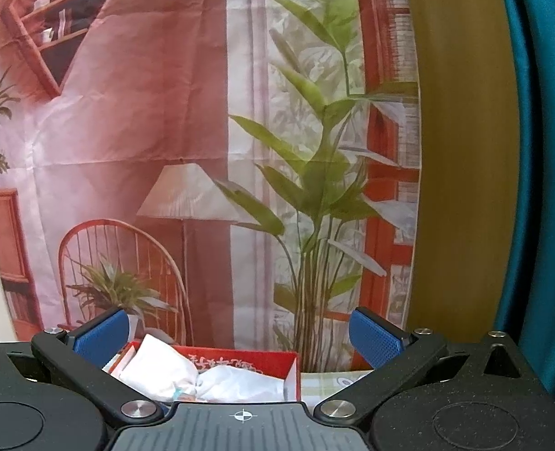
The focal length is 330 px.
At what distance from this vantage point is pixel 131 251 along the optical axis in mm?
783

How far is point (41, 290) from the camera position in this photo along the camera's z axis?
0.868m

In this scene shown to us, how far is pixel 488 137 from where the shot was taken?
0.613 m

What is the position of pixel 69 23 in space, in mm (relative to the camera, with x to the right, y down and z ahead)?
(-540, -553, 664)

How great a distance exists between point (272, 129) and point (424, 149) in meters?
0.319

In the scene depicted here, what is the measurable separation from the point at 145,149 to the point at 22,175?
452mm

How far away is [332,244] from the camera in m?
0.708

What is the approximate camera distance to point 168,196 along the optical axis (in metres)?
0.735

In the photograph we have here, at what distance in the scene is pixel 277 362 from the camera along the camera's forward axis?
56.3 centimetres

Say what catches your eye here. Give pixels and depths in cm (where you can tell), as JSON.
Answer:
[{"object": "teal curtain", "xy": [549, 139]}, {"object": "red box", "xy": [250, 359], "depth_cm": 56.4}]

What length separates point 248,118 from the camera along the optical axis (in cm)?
67.3

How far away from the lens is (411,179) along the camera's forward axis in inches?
25.74

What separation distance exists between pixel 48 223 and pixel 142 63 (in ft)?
1.722

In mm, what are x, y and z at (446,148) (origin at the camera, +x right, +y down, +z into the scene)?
(357, -160, 635)

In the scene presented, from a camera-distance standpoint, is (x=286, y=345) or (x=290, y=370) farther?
(x=286, y=345)

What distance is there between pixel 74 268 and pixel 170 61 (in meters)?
0.617

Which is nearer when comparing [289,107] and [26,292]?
[289,107]

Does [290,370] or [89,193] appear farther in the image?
[89,193]
